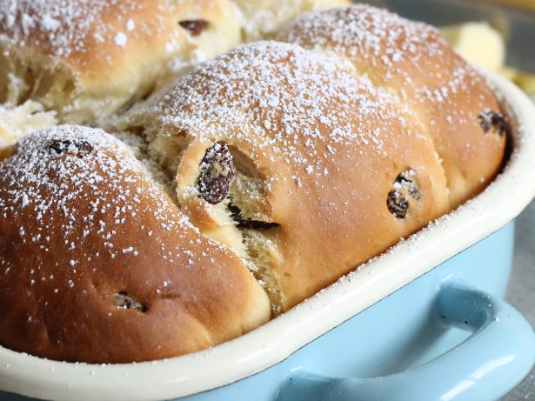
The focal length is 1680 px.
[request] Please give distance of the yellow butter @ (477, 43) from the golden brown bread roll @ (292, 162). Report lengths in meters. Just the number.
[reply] 0.145
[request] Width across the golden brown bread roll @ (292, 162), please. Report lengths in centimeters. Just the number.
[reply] 7.3
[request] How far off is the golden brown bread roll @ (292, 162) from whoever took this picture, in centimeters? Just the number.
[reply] 39.0
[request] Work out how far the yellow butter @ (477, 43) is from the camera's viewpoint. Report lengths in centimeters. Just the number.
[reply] 51.8
